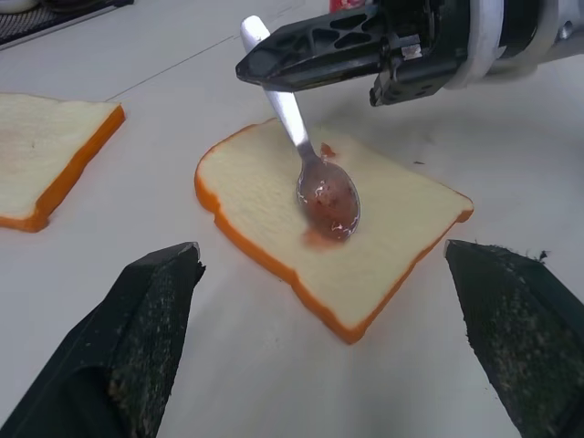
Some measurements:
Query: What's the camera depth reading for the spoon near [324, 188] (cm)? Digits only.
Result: 17.4
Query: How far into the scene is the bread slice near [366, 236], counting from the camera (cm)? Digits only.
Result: 17.9
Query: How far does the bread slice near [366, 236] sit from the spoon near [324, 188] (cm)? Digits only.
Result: 3.2
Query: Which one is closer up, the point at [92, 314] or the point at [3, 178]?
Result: point at [92, 314]
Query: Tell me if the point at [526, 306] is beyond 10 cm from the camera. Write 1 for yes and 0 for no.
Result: 0
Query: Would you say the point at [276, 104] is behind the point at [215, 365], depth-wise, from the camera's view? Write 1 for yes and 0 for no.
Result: 1
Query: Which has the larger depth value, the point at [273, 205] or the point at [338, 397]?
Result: point at [273, 205]
